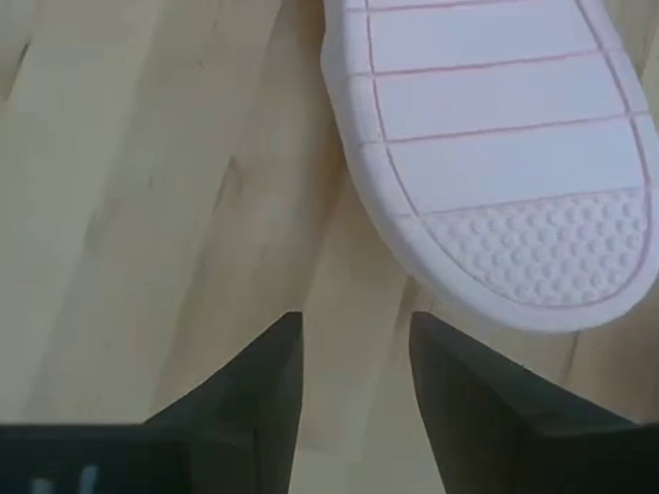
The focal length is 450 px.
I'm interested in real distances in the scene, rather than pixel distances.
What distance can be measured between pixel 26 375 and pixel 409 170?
174 mm

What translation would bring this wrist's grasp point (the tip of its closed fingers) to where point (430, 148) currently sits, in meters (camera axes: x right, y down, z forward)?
(0.024, -0.050, 0.031)

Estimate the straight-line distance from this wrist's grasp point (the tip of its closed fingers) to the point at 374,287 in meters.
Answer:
0.097

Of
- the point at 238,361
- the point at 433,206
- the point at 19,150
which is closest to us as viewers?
the point at 238,361

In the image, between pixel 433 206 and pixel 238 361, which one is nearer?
pixel 238 361

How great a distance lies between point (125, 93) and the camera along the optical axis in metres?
0.193

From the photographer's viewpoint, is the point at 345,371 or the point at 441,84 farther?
the point at 345,371

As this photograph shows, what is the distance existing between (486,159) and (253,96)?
0.112 m

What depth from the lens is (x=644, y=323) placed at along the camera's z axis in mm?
226

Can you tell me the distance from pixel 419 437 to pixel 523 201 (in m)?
0.122

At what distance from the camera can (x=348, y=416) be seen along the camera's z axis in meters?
0.199

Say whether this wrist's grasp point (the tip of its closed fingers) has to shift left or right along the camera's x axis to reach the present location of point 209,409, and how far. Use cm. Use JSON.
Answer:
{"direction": "left", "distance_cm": 2.4}

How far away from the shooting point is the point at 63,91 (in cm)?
18.9

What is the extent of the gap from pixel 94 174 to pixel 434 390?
169 mm

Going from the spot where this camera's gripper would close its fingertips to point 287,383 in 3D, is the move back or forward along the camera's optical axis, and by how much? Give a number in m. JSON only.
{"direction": "back", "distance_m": 0.034}

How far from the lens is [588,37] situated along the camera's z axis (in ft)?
0.508

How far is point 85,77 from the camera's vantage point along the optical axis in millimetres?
191

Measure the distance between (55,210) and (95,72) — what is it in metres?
0.063

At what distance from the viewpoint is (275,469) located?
68 mm

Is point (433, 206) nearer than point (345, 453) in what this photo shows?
Yes

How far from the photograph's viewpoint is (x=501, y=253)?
140mm

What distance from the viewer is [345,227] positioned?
8.07 inches

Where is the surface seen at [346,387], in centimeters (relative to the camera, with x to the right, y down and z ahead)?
(0.8, 6.4, 20.0)

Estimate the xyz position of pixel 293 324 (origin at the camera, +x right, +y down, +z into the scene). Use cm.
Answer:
(-0.8, 1.7, 9.6)

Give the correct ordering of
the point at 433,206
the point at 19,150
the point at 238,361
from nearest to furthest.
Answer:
the point at 238,361 → the point at 433,206 → the point at 19,150

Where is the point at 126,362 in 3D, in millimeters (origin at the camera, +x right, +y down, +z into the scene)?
(-86, 50, 186)

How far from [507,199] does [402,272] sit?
2.98 inches
